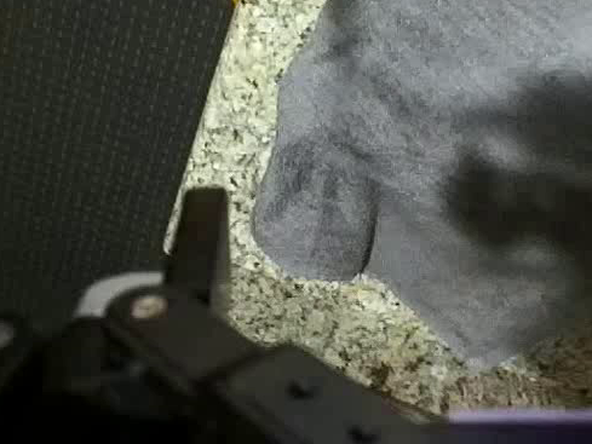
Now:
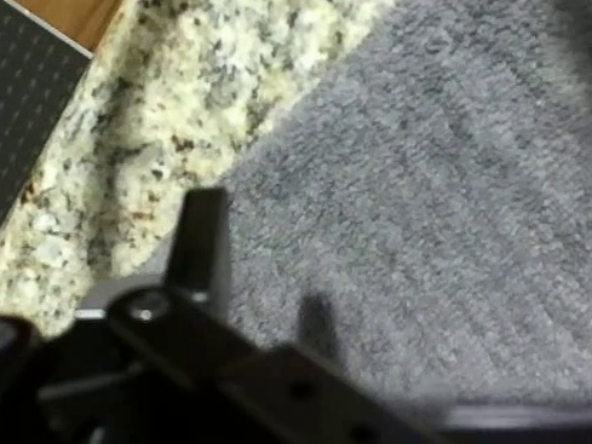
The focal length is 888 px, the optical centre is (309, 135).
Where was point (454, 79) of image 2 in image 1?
out of view
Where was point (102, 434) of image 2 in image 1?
on the gripper
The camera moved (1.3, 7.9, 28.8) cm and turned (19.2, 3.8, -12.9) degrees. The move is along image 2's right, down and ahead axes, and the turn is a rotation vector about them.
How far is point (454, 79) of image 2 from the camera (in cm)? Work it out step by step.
In image 1: out of view, so can't triangulate
Estimated depth ~ 27.0 cm
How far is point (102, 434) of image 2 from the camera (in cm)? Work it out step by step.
In image 1: it moves with the camera, so can't triangulate
Estimated depth ~ 11.3 cm
